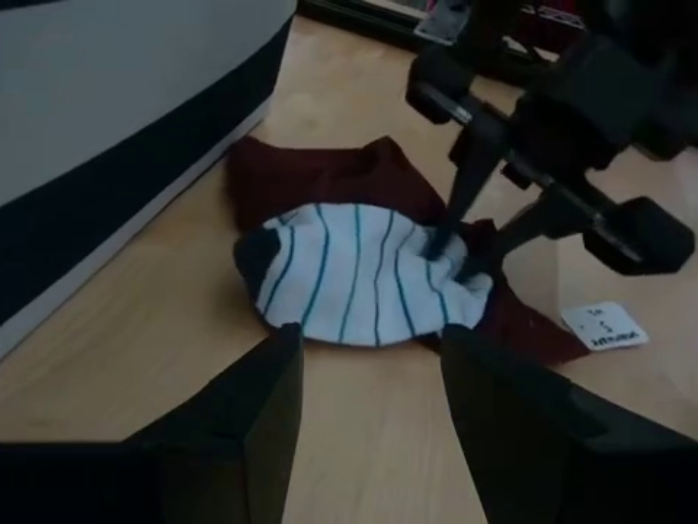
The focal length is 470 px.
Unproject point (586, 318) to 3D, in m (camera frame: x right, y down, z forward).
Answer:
(0.152, 0.036, 0.306)

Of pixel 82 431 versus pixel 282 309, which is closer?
pixel 82 431

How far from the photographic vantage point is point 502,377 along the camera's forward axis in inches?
3.12

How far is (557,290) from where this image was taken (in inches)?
12.64

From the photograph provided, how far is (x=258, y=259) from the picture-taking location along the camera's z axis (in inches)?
9.78

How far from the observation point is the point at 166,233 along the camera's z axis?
0.278 metres

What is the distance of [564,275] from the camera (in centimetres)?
33.3

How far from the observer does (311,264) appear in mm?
254

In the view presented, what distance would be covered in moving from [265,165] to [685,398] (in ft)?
0.977

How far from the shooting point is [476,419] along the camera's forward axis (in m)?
0.088

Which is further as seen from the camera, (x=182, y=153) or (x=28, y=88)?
(x=182, y=153)

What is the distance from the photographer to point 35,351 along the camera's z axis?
21.0 centimetres

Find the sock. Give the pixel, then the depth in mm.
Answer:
(358,277), 262 mm

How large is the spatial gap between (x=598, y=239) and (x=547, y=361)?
8.1 cm

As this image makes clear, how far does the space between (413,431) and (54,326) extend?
18.0 centimetres

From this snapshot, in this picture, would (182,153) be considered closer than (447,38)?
Yes

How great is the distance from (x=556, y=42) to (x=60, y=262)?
1.852 meters

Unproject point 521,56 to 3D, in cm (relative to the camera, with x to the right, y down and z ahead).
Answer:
(21.1, -25.2, 58.3)
